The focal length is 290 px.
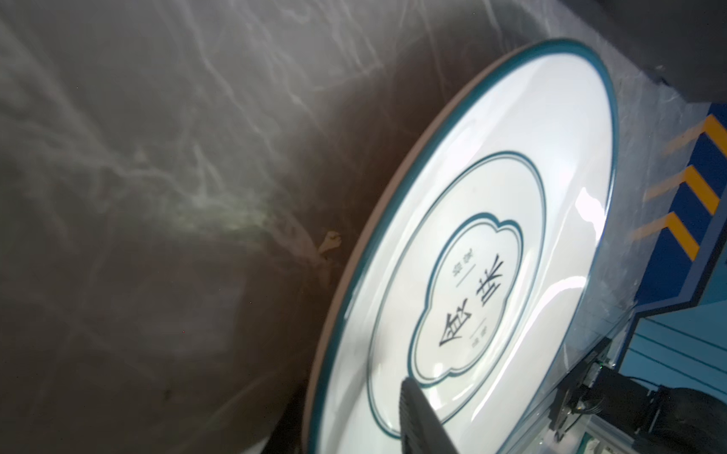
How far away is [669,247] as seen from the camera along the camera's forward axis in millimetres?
558

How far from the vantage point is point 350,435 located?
0.088m

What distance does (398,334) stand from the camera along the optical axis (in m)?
0.098

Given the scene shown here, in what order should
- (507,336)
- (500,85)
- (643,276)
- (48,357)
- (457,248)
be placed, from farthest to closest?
(643,276) > (507,336) > (457,248) > (500,85) > (48,357)

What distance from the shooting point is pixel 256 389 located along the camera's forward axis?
82mm

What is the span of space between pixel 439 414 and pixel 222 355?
0.372 ft

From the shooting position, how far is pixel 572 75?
0.342 feet

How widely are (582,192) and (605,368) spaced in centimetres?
38.6

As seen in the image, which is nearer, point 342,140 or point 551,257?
point 342,140

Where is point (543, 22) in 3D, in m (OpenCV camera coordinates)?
(0.073, -0.078, 0.119)

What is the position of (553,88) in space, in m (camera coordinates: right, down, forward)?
(0.066, -0.045, 0.101)

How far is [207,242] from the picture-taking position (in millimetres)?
64

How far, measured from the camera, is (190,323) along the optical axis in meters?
0.066

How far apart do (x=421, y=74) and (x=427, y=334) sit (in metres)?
0.087

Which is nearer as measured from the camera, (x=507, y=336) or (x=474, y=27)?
(x=474, y=27)

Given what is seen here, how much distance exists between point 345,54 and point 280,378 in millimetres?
87

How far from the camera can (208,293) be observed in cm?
6.7

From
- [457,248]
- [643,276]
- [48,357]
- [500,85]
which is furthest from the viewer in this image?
[643,276]

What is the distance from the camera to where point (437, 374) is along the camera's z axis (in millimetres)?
127

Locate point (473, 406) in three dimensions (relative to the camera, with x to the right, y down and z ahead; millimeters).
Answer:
(64, 99, 166)

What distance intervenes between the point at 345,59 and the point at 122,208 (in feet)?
0.188

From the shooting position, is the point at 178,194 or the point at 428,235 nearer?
the point at 178,194
